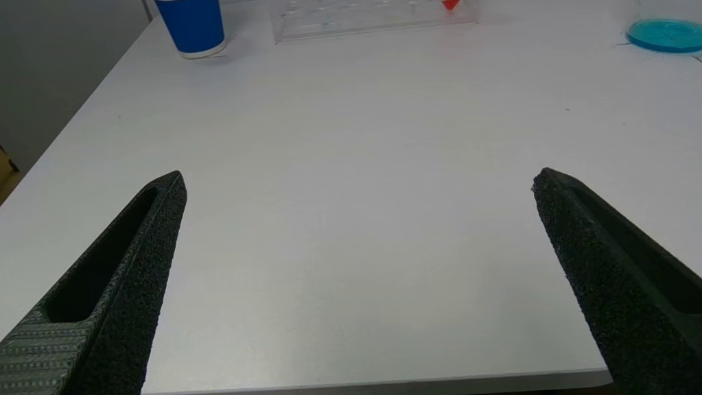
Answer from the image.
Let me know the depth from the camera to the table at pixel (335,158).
Roughly 0.341 meters.
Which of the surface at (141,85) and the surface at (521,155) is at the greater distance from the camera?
The surface at (141,85) sits farther back.
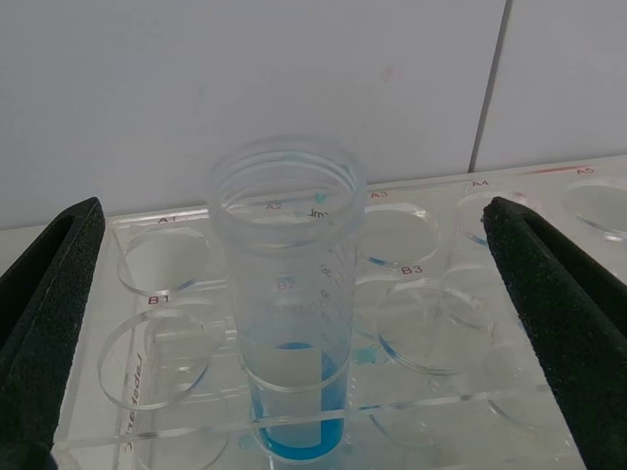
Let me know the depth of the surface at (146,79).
Roughly 0.226 meters.
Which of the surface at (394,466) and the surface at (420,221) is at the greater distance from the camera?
The surface at (420,221) sits farther back.
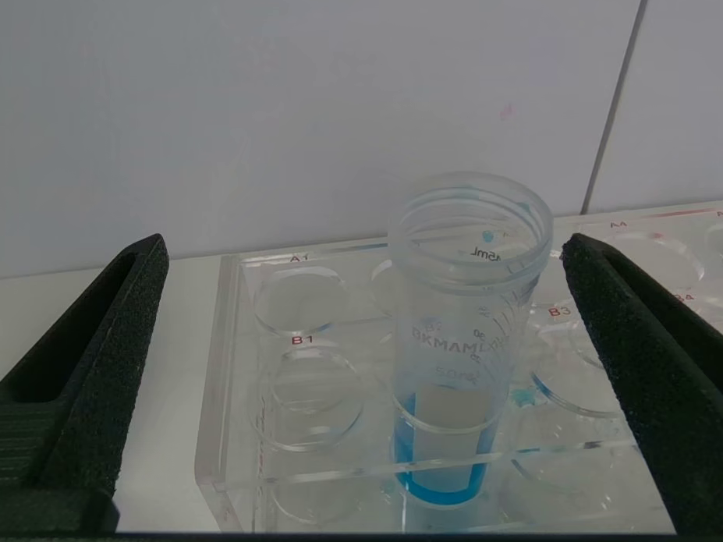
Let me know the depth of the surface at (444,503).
Roughly 0.153 meters.
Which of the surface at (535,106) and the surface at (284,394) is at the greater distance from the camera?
The surface at (535,106) sits farther back.
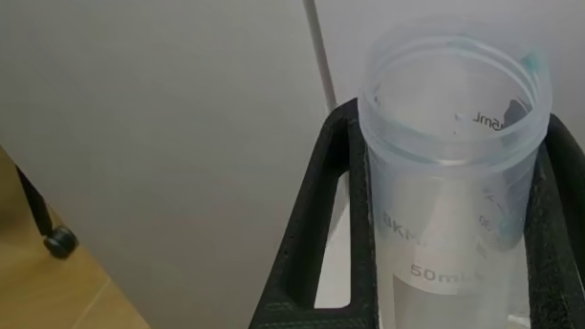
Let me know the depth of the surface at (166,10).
Roughly 0.383 meters.
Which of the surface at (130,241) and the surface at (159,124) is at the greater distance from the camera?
The surface at (130,241) sits farther back.
